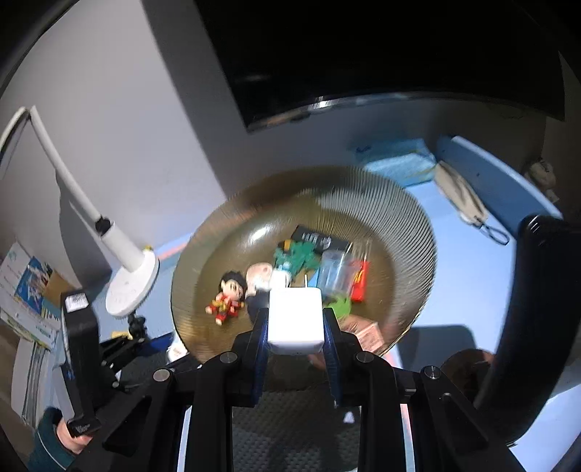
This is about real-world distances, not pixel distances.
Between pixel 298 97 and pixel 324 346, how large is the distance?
0.241m

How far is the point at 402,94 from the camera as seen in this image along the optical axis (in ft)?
0.665

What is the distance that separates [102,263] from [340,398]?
626mm

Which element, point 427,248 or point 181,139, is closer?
point 427,248

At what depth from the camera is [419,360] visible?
0.555 ft

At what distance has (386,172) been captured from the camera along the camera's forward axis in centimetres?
31.4

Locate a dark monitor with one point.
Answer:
[363, 54]

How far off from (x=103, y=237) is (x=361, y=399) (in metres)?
0.444

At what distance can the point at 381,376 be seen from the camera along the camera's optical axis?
0.063m

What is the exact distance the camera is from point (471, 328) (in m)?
0.167

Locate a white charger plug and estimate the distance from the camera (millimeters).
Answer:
[295,320], 105 millimeters

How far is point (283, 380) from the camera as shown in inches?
7.27

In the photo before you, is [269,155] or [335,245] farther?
[269,155]

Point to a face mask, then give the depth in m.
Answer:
(461, 196), 0.272 m

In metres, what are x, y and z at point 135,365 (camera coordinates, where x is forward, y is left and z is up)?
(0.233, 0.223, -0.155)

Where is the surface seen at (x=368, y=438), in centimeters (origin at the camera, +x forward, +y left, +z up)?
(4.1, -2.0, -4.7)

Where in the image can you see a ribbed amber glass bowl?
(407, 210)

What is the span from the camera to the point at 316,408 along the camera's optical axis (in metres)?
0.164

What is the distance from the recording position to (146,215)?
37.1cm

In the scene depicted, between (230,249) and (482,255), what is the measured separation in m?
0.338

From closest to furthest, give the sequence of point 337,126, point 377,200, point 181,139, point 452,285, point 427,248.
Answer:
point 427,248, point 452,285, point 377,200, point 181,139, point 337,126
